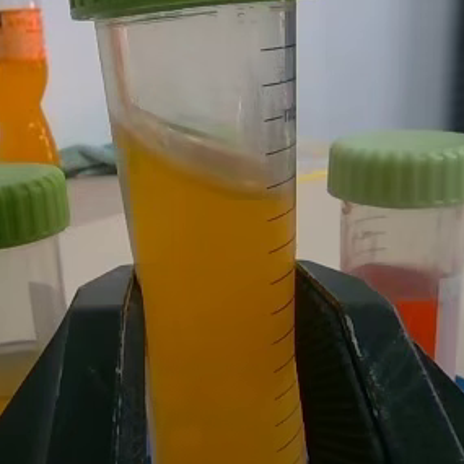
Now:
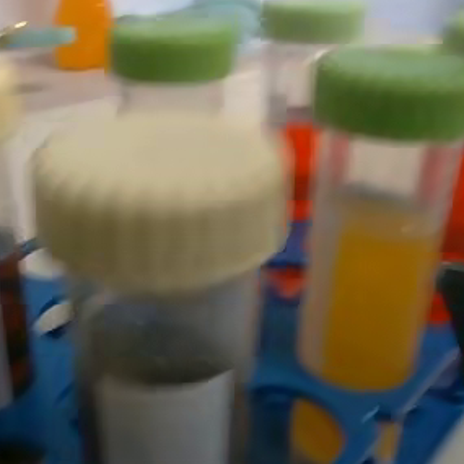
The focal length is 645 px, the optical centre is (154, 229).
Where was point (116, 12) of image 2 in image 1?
[57, 144]
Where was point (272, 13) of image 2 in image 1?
hidden
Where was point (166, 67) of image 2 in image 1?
out of view
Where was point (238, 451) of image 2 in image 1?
on the gripper
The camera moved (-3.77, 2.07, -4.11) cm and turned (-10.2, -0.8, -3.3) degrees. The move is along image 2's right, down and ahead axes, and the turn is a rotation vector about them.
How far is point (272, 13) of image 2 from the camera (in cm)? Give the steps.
Same point in image 1: hidden, so can't triangulate
Estimated depth ≈ 20.8 cm
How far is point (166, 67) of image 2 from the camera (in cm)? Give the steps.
Same point in image 1: out of view, so can't triangulate
Estimated depth ≈ 15.9 cm
